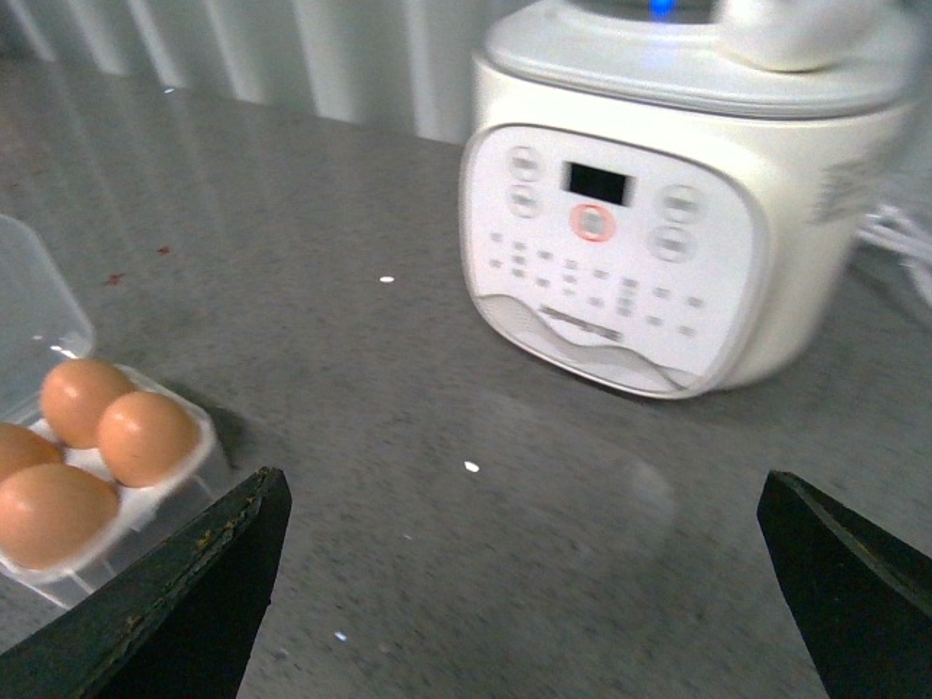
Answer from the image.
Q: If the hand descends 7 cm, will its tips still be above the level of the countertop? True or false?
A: True
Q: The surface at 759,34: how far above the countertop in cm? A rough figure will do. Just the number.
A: 19
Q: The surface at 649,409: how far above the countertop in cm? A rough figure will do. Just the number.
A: 0
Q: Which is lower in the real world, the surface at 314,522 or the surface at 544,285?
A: surface at 314,522
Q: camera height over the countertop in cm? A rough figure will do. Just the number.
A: 25
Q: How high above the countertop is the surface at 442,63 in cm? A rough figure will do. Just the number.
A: 8
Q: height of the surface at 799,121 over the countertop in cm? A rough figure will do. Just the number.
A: 16
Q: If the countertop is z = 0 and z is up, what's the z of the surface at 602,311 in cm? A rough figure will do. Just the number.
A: 7
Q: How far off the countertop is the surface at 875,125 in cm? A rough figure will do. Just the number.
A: 16
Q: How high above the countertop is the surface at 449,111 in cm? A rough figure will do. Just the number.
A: 3
